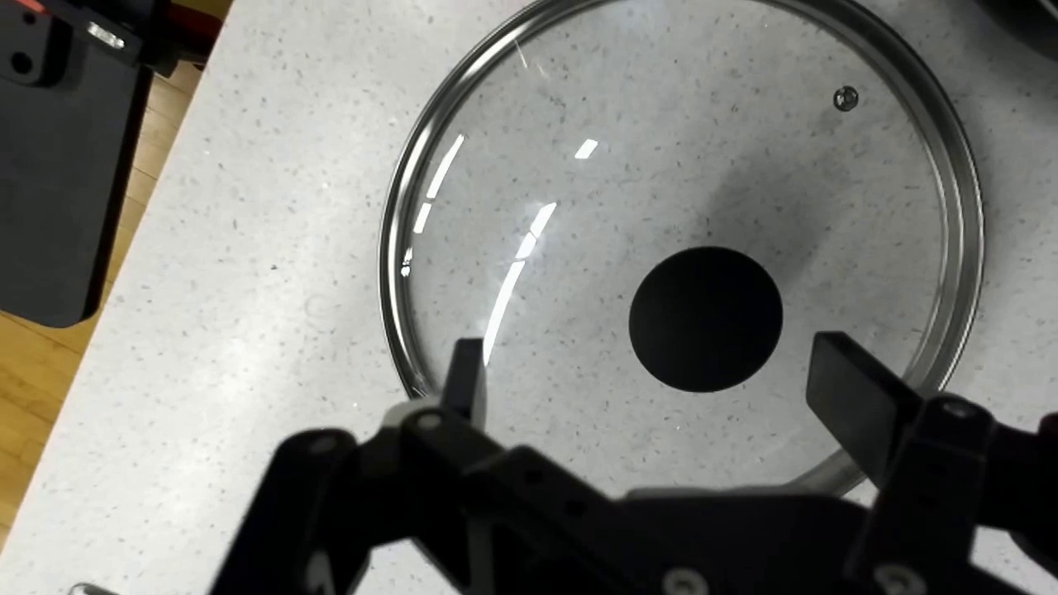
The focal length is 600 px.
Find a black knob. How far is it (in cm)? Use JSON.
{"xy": [705, 319], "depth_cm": 22.8}
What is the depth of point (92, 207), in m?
0.377
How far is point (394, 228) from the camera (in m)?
0.284
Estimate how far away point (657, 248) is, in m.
0.289
